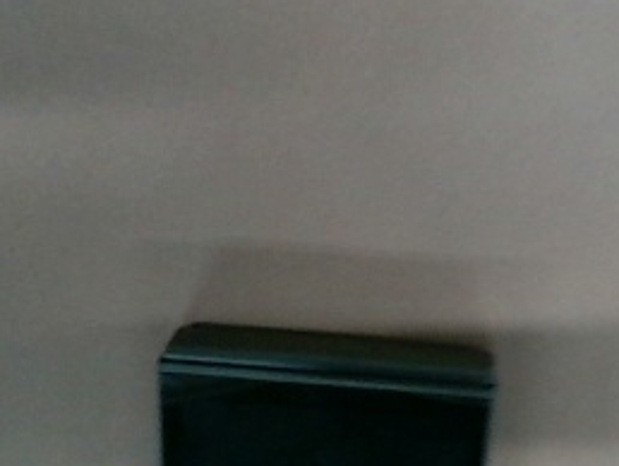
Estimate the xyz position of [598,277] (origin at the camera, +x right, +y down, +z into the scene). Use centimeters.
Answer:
(6.1, 1.0, 19.2)

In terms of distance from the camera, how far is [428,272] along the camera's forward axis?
19.8 cm

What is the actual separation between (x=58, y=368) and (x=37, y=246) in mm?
29

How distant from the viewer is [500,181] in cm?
18.8

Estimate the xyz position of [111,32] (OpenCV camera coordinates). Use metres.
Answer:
(-0.039, -0.040, 0.191)

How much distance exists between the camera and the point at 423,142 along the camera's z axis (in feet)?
0.618

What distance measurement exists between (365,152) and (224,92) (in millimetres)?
31

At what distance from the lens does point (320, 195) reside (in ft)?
0.643

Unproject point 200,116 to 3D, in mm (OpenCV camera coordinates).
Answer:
(-22, -24, 194)

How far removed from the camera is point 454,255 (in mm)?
196

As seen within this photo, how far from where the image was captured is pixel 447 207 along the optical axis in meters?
0.192

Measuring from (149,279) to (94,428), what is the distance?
1.56 inches

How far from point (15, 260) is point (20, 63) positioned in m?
0.043

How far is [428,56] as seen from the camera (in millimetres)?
182

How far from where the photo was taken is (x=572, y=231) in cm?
18.9

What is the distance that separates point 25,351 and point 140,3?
83 mm

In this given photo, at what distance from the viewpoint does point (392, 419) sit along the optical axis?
192mm

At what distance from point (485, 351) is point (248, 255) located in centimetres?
5.5
